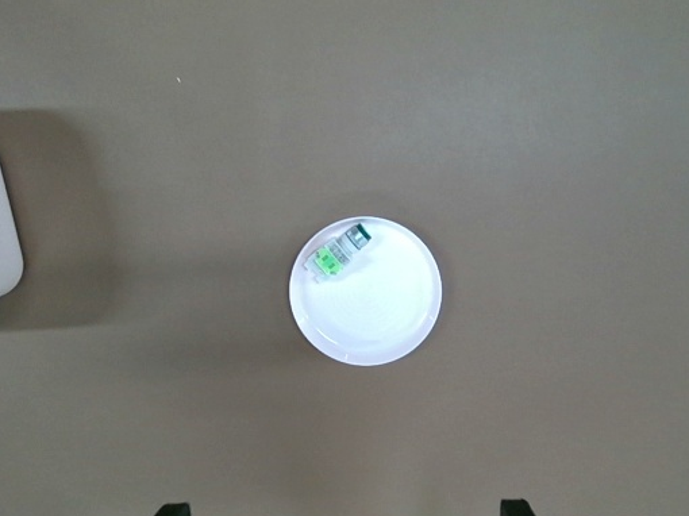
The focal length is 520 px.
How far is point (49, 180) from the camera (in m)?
0.612
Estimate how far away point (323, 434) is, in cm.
70.3
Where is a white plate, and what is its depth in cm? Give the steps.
Pixel: (370, 315)
Edge pixels: (289, 291), (441, 291)
Apparent size = 441 - 289 = 152 px
Physical size ~ 18.4 cm
Depth = focal length * physical size / apparent size = 520 * 18.4 / 152 = 62.9 cm
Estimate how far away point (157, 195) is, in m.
0.618
